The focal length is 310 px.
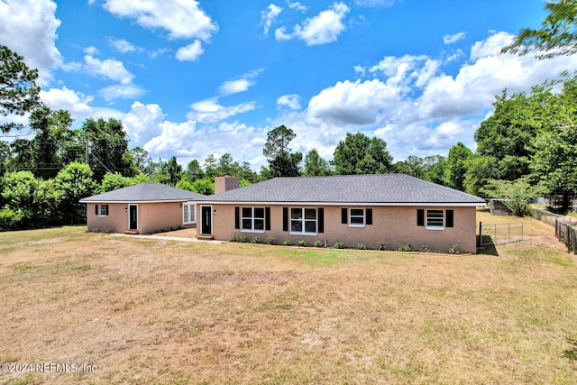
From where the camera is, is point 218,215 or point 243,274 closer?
point 243,274

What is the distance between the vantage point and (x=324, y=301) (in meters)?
7.87

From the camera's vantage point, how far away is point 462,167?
156 feet

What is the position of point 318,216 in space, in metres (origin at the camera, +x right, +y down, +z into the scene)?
(1.60, 1.29, 16.39)

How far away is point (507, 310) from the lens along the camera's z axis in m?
7.15

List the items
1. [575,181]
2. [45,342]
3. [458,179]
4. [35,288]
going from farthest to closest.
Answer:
[458,179], [575,181], [35,288], [45,342]

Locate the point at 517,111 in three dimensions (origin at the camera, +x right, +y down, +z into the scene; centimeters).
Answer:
(357, -126, 482)

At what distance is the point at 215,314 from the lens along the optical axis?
709cm

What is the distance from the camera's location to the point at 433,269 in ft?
36.6

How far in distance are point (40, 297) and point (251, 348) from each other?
6.69 meters

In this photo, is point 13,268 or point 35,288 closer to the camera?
point 35,288

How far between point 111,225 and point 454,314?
2347 centimetres

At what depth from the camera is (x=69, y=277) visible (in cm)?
1036

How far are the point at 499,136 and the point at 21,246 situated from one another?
46.6m

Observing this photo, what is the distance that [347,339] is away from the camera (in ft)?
19.1

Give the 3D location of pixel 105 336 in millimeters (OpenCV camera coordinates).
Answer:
(-3553, 2793, 6004)

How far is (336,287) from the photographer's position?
9.06m

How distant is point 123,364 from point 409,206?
12951mm

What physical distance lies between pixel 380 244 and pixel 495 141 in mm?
32490

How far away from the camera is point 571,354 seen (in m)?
5.21

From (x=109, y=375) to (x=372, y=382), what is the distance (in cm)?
392

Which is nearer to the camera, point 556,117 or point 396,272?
point 556,117

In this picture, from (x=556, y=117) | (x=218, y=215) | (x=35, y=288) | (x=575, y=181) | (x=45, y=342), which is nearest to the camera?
(x=556, y=117)
